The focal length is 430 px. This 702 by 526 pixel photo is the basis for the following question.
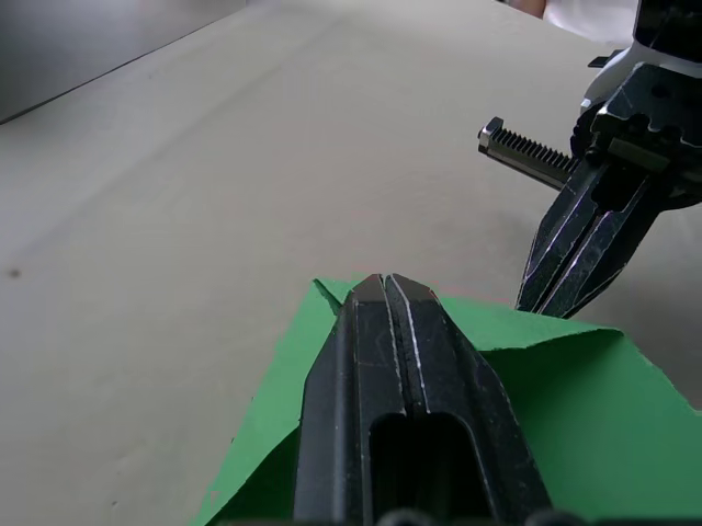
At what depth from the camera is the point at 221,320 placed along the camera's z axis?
149mm

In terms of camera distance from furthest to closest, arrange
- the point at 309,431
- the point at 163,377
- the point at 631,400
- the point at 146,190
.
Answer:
1. the point at 146,190
2. the point at 163,377
3. the point at 631,400
4. the point at 309,431

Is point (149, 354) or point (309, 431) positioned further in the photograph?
point (149, 354)

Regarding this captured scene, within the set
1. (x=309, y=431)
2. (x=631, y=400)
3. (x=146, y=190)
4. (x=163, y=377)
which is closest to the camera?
(x=309, y=431)

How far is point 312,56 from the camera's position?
285mm

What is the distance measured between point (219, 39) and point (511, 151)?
0.639 feet

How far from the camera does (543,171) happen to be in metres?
0.18

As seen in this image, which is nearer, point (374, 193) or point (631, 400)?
point (631, 400)

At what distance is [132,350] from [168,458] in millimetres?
38

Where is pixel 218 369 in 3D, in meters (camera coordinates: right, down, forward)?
(-0.042, 0.034, 0.137)

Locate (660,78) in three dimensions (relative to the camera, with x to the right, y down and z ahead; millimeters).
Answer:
(99, -59, 137)

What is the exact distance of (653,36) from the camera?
0.493 feet

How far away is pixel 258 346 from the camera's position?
0.15 m

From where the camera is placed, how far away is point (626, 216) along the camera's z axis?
0.14m

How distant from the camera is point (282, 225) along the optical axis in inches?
7.24

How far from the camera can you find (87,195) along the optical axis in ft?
0.55

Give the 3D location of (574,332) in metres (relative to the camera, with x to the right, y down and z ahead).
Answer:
(0.054, 0.017, 0.104)

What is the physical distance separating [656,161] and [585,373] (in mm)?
77

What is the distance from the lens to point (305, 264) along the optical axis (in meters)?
0.17

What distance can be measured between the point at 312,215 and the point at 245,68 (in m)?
0.12

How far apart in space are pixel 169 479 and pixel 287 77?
0.22m

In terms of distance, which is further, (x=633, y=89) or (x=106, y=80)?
(x=106, y=80)

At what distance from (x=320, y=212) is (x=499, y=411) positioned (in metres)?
0.14
